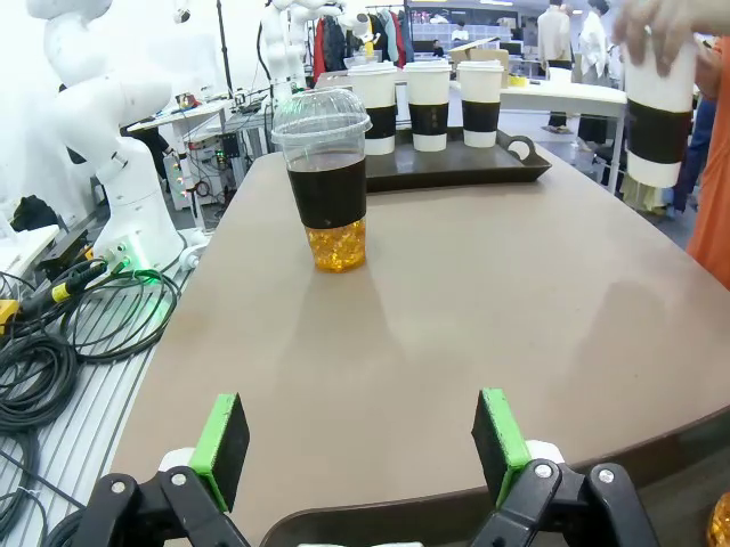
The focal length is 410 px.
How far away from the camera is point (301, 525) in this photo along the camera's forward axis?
17.7 centimetres

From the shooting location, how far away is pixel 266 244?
489 millimetres

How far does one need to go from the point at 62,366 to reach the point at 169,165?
2.734 m

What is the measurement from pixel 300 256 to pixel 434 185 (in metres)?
0.254

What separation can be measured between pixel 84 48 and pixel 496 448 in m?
0.882

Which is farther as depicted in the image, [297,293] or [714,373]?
[297,293]

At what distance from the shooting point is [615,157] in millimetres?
2070

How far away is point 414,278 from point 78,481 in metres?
0.451

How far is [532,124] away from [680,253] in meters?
4.926

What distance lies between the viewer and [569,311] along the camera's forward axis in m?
0.337

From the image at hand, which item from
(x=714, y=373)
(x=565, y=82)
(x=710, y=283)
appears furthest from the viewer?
(x=565, y=82)

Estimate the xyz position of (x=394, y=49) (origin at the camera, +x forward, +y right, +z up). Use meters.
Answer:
(3.608, 0.274, 2.315)

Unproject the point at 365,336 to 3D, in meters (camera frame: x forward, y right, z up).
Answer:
(0.335, -0.001, -0.042)

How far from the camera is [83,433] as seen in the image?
1.379 feet

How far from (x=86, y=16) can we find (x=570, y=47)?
5.188 metres

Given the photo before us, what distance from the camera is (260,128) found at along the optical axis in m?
2.235

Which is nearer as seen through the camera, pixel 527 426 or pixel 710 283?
pixel 527 426

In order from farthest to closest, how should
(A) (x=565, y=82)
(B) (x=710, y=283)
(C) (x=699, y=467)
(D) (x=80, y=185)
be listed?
(D) (x=80, y=185) → (A) (x=565, y=82) → (B) (x=710, y=283) → (C) (x=699, y=467)

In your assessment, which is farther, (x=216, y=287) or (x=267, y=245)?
(x=267, y=245)

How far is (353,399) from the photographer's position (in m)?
0.280

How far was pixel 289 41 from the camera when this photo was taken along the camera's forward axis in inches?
85.20

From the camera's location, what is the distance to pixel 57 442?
0.403 m

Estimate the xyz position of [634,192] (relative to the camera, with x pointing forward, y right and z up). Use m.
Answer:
(2.533, 1.970, 0.681)
